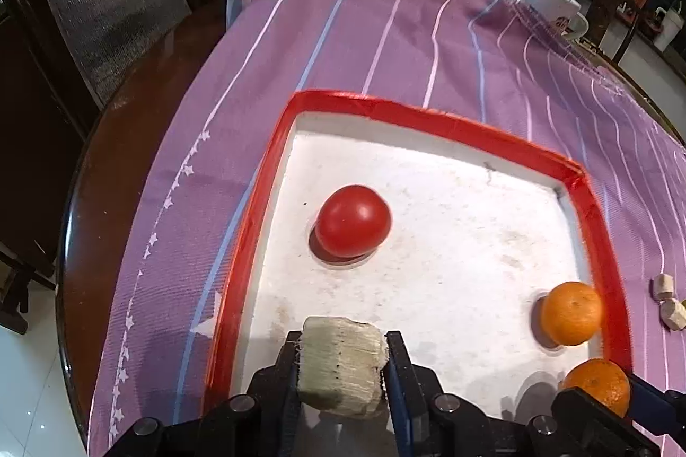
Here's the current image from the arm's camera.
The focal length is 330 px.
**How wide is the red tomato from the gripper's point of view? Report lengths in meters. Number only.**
0.034

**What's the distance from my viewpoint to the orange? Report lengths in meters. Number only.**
0.130

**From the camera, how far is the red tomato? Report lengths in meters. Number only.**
0.135

